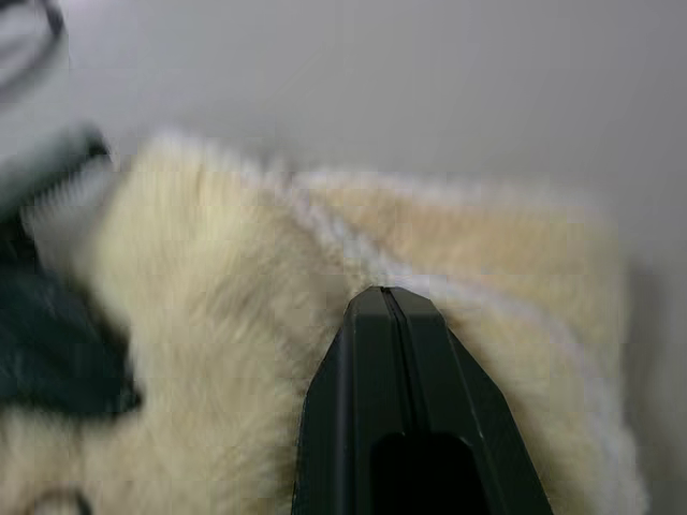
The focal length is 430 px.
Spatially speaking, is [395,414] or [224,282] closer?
[395,414]

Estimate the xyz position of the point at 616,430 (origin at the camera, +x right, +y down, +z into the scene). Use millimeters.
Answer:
(50, 31, 75)

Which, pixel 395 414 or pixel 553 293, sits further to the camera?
pixel 553 293

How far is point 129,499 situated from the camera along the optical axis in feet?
0.24

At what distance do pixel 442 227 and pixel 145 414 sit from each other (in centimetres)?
7.6

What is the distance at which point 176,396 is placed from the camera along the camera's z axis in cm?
8.0

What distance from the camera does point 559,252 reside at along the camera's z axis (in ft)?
0.30

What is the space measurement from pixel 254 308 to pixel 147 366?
2.4cm

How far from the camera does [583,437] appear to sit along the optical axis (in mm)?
75

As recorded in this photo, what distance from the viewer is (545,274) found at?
90mm

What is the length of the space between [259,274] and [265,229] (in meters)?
0.01

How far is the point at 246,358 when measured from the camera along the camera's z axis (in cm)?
8.0

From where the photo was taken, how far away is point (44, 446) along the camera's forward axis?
0.288 ft

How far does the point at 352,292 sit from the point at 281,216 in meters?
0.03

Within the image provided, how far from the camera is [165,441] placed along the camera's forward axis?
0.08 m

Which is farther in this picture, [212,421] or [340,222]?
[340,222]

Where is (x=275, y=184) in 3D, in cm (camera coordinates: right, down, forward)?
(-1.6, -1.9, 11.0)

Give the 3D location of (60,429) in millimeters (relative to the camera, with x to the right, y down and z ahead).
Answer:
(-58, 36, 89)

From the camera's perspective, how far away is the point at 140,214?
4.36 inches
